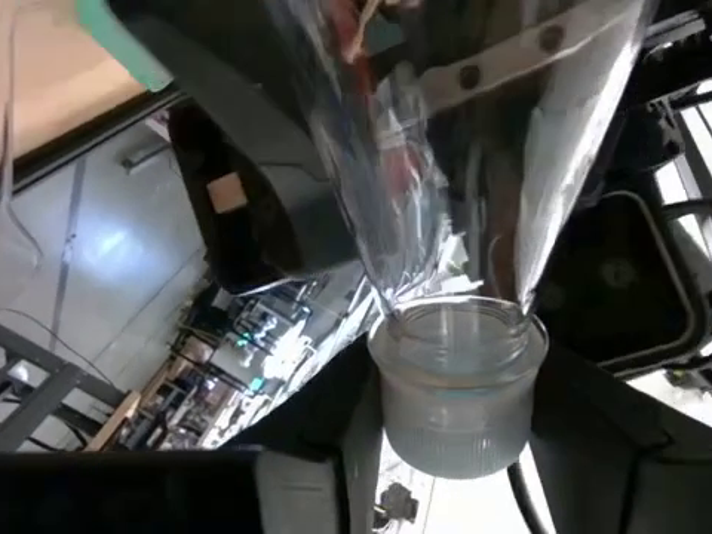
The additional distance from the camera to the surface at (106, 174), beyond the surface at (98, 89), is 2.257 meters.
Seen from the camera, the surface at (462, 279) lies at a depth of 0.083 meters.
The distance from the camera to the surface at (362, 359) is 0.088 meters.
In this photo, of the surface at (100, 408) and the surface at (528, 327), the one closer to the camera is the surface at (528, 327).
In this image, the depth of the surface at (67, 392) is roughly 2.651 meters.
